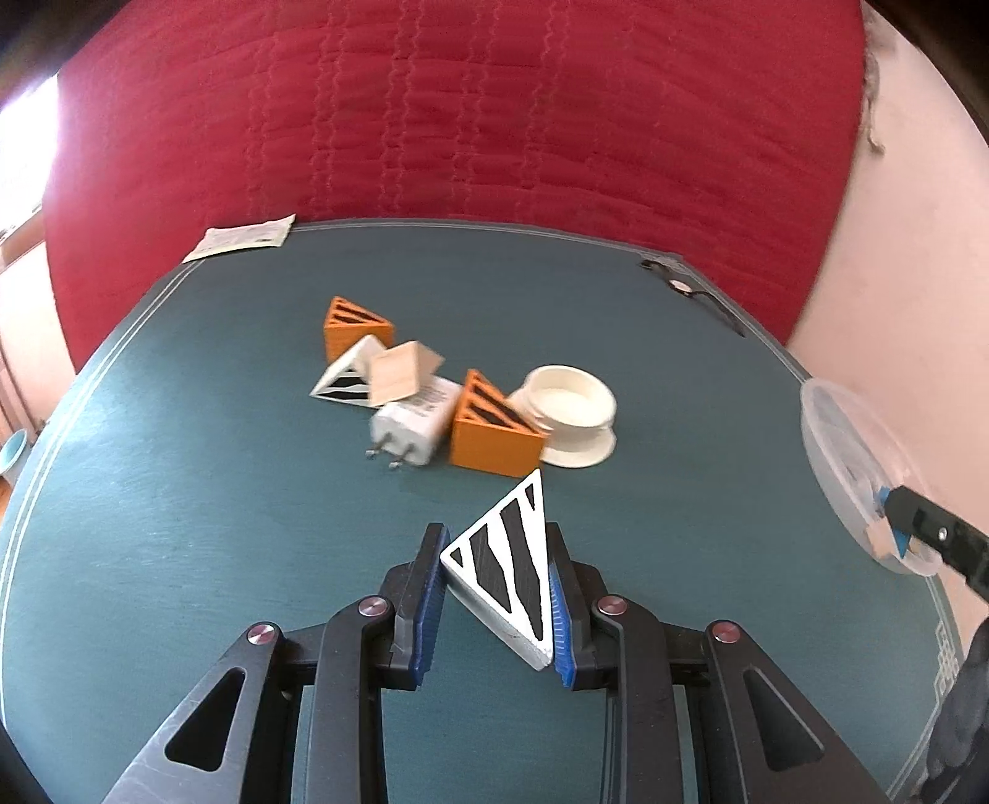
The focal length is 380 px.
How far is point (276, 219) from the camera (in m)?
0.419
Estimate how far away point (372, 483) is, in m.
0.169
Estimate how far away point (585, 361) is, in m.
0.272
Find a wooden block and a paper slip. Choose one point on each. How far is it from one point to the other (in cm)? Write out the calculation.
Wooden block: at (492, 436), depth ~ 16.9 cm
Paper slip: at (269, 232), depth ~ 38.4 cm
Gap in the image plane ~ 39.6 cm
Depth gap = 38.4 - 16.9 = 21.5 cm
Distance = sqrt(gap in the image plane**2 + depth gap**2) = sqrt(39.6**2 + 21.5**2) = 45.1 cm
